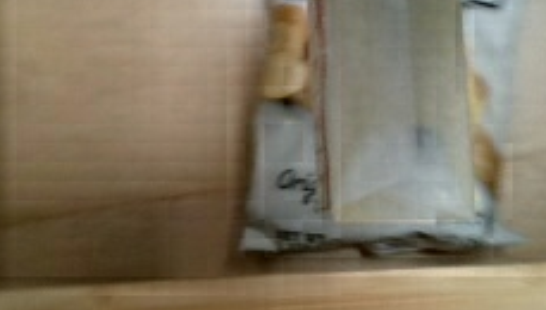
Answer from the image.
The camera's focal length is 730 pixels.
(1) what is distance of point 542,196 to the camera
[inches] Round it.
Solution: It's roughly 15 inches from the lens.
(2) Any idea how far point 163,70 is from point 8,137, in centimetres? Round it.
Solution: I get 9 centimetres.
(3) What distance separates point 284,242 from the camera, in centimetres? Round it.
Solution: It's about 35 centimetres away.
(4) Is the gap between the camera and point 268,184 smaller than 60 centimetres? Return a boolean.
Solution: true
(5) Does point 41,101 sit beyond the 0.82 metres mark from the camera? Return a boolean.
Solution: false
